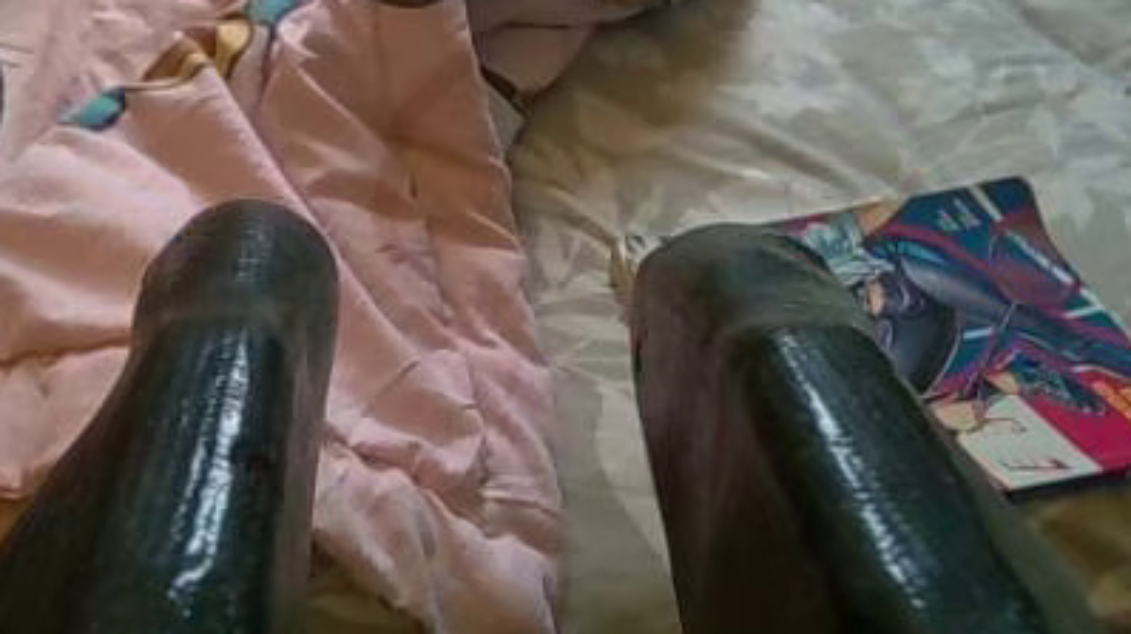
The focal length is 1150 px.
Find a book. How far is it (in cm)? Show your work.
Location: (996, 328)
Edges: (897, 199), (1126, 475)
Apparent size = √((1126 - 897)² + (475 - 199)²) = 359 px
Real size ≈ 14.9 cm
Distance from the camera = focal length · real size / apparent size = 1150 · 14.9 / 359 = 47.7 cm
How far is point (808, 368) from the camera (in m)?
0.072
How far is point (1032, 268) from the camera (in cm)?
51.5
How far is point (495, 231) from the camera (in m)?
0.484
